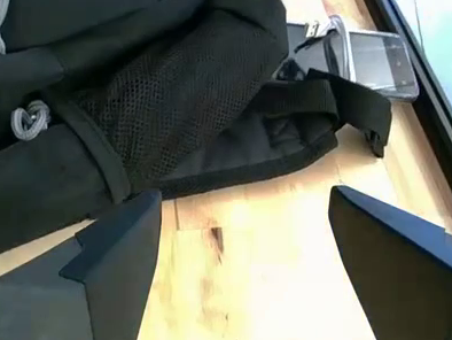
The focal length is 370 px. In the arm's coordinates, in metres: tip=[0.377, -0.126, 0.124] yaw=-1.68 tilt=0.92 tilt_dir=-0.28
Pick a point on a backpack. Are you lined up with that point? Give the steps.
Backpack: at (85, 92)
Where the gripper would land if lowered vertically: (183, 284)
Error right in the image ≈ -0.066 m
Error up in the image ≈ 0.079 m
Image right, in the arm's axes = (cos(yaw), sin(yaw)) = (cos(-1.68), sin(-1.68)) = (-0.109, -0.994)
Image up, in the arm's axes = (-sin(yaw), cos(yaw)) = (0.994, -0.109)
Move = error right × image right + error up × image up = -0.066 × (-0.109, -0.994) + 0.079 × (0.994, -0.109) = (0.086, 0.057) m
Goal = tip + move = (0.377, -0.126) + (0.086, 0.057) = (0.463, -0.069) m
Distance to move = √(0.086² + 0.057²) = 0.103 m
Lined up (within 0.02 m)? 0.103 ≥ 0.02, so no
